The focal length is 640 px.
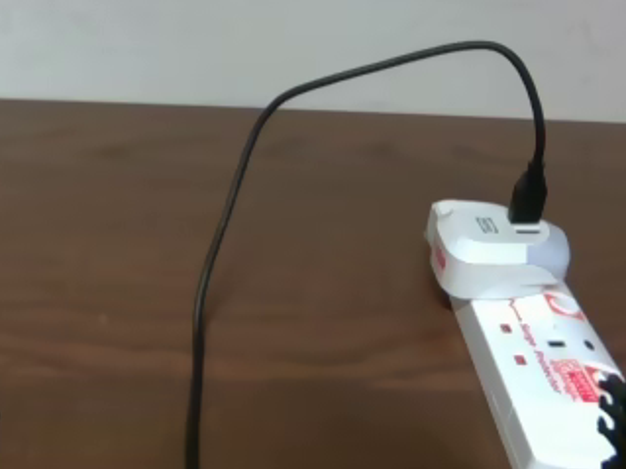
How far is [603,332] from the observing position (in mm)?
374

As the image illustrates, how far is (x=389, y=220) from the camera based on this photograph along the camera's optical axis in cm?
45.3

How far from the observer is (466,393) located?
1.063ft

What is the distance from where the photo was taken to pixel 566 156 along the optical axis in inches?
22.04

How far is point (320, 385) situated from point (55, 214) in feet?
0.758

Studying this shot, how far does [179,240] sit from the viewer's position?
41.8cm

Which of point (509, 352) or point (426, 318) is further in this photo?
point (426, 318)

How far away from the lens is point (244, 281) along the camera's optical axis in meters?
0.387

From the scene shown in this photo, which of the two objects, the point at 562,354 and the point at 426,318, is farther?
the point at 426,318

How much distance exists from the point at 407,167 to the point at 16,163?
312 millimetres

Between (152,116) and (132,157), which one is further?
(152,116)

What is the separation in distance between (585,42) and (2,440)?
1.888 ft

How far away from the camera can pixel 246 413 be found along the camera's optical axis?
304 millimetres

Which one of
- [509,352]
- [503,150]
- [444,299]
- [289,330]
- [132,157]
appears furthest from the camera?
[503,150]

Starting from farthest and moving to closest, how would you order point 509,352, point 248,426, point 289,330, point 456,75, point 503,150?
1. point 456,75
2. point 503,150
3. point 289,330
4. point 509,352
5. point 248,426

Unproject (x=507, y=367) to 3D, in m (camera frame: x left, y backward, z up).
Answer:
(-0.093, -0.313, -0.064)

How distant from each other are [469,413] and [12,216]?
31.9 centimetres

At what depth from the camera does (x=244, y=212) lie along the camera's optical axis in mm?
451

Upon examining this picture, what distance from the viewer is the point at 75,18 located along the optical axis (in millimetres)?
557

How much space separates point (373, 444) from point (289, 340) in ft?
0.250

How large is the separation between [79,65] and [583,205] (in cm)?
45.4

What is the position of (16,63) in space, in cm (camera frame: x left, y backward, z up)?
(27.8, -57.5, 16.0)

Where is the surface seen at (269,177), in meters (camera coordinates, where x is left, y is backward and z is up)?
(0.034, -0.494, 0.045)
